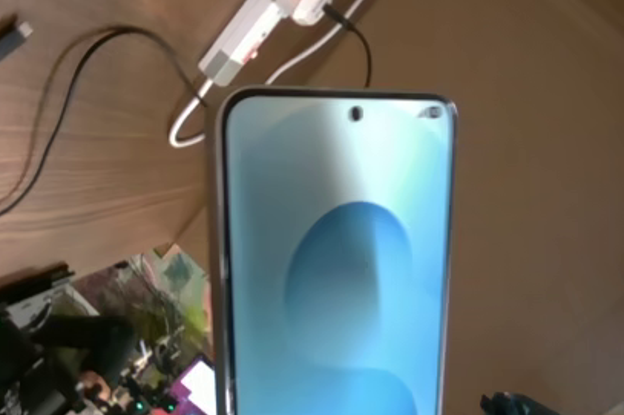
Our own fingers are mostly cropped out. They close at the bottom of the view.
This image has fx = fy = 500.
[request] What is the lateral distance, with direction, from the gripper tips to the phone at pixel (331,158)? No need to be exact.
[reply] right 16 millimetres
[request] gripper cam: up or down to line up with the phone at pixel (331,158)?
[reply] up
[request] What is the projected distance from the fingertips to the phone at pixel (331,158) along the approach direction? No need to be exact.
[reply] approx. 41 millimetres
